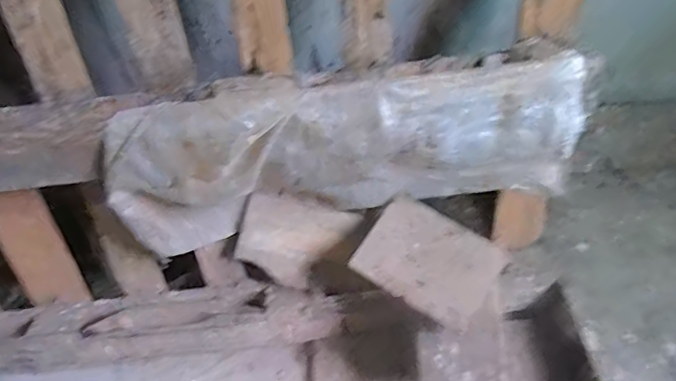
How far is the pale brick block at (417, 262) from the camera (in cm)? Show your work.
Edges: (367, 233), (500, 312)
True span ≈ 30.9 cm
Span in pixels = sqrt((500 - 367)^2 + (312 - 233)^2) = 155 px
Focal length ≈ 510 px
Distance = focal length * true span / span in pixels = 510 * 30.9 / 155 = 101.7 cm
